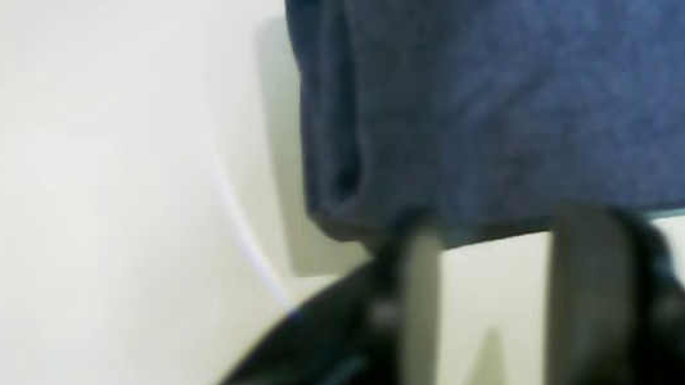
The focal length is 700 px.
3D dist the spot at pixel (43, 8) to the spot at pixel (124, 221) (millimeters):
60
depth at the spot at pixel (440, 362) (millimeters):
191
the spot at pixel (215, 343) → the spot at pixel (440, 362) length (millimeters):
59
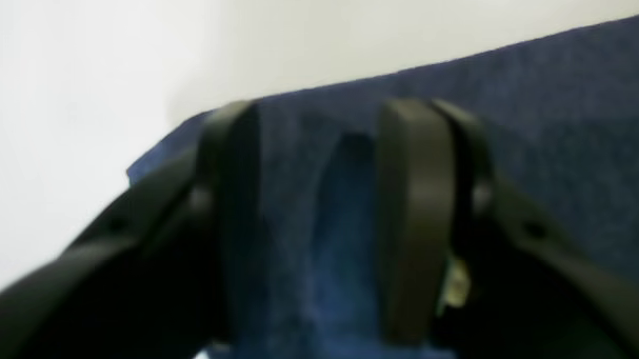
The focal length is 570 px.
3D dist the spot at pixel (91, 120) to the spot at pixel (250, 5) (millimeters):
57
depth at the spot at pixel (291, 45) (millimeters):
159
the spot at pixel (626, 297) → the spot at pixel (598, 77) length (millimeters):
89
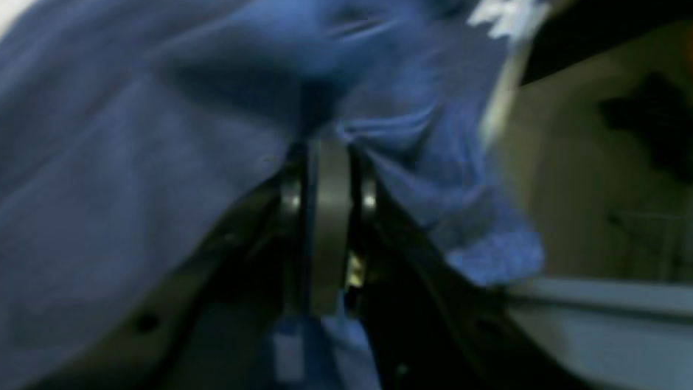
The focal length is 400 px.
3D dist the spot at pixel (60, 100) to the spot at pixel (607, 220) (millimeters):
1812
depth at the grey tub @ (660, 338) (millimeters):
154
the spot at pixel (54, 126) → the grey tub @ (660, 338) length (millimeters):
237
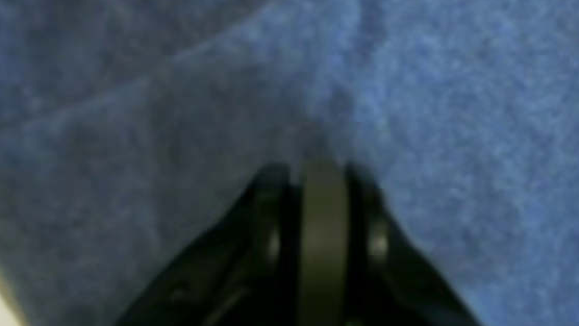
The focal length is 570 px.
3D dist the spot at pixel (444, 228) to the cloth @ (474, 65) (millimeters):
47
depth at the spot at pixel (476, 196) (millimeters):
149
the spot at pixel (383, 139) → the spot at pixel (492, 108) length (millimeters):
37
